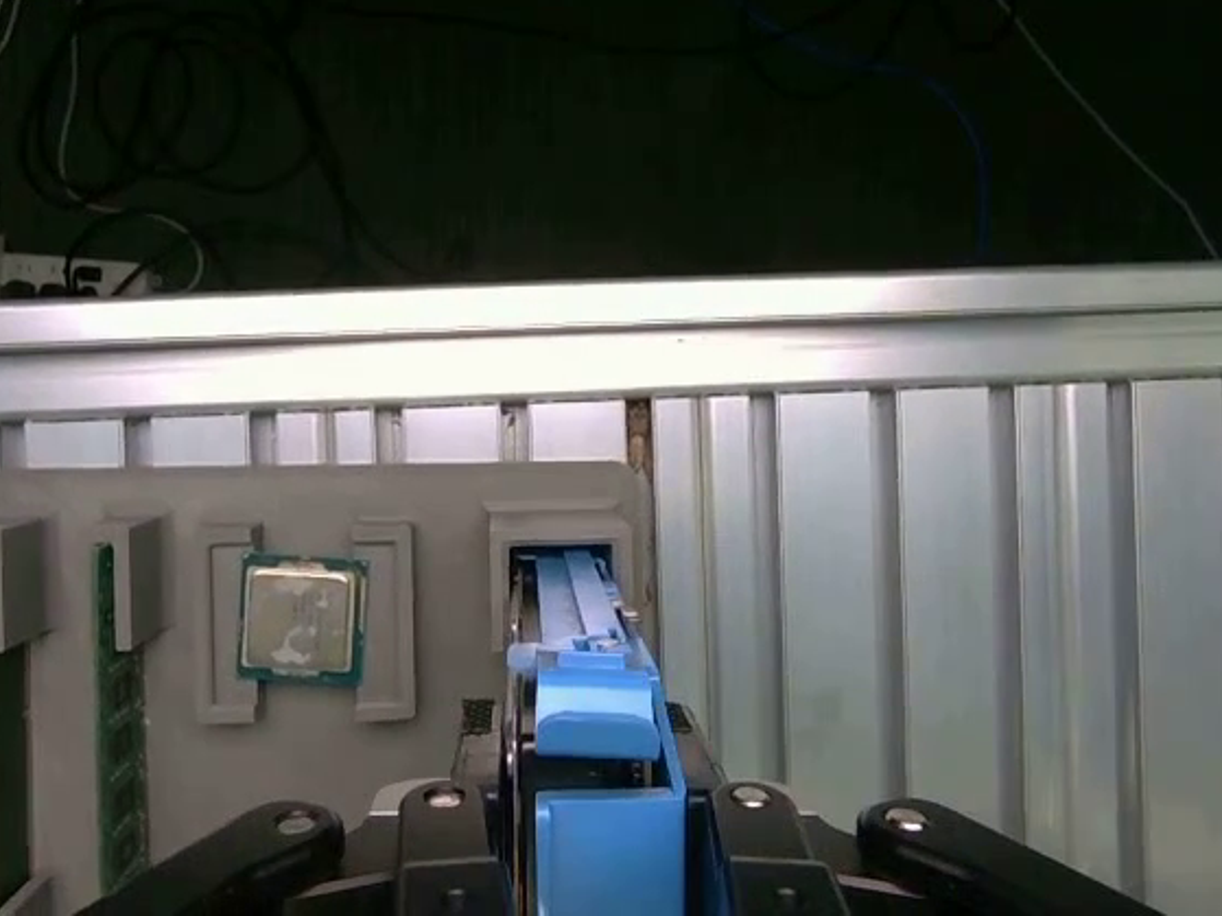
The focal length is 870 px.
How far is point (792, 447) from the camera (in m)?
0.280
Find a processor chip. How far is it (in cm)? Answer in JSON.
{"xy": [302, 604], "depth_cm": 25.3}
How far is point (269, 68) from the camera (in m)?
1.086
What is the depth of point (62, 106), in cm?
108.9
